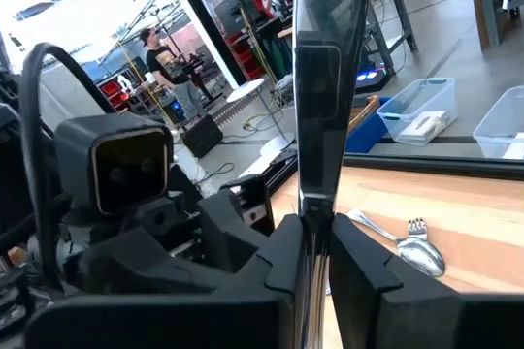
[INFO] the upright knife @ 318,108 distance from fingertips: 0.042 metres
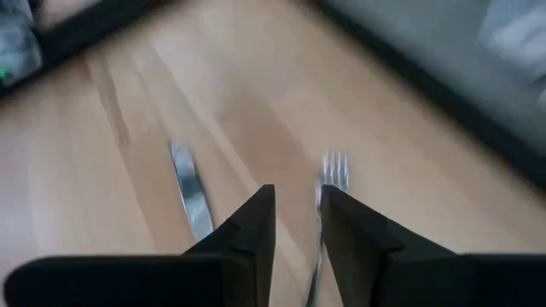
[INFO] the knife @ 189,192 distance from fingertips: 0.144 metres
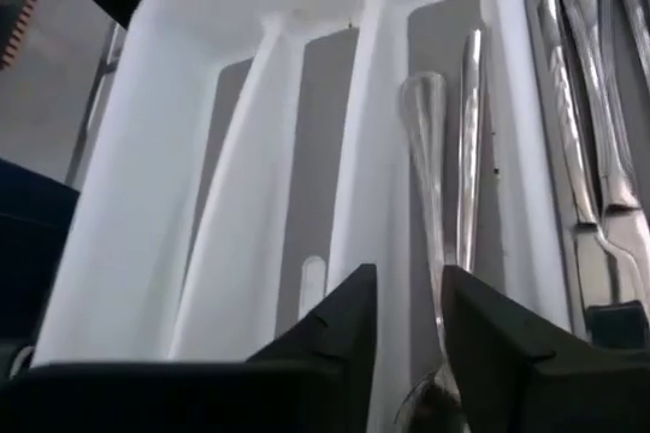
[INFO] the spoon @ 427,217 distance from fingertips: 0.042 metres
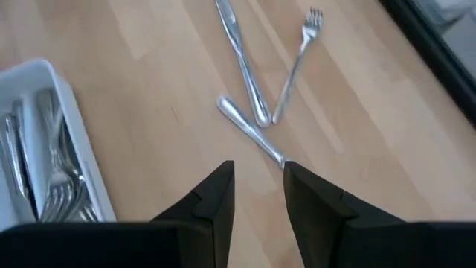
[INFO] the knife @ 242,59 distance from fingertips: 0.241 metres
